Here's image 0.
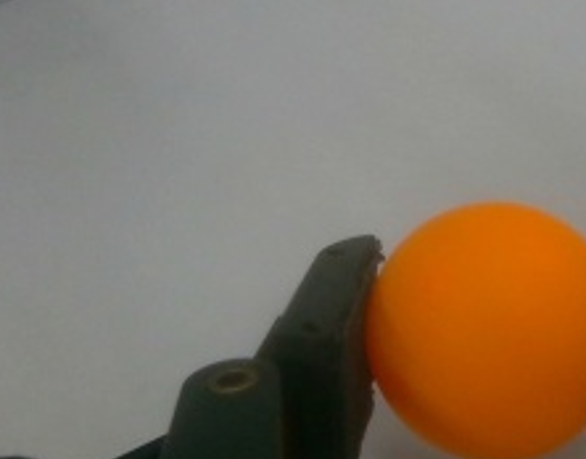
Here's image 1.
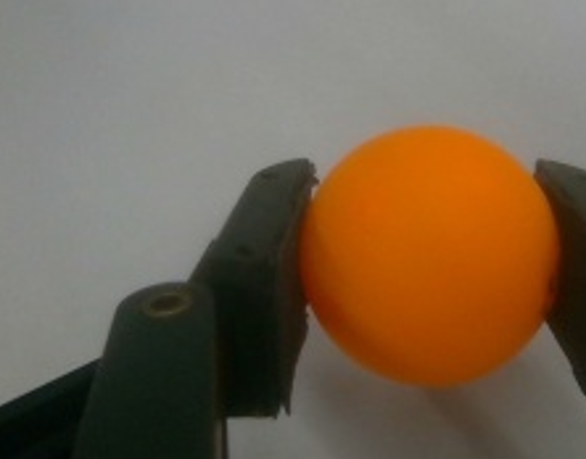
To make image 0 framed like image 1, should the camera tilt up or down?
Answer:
down
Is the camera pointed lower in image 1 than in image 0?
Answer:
yes
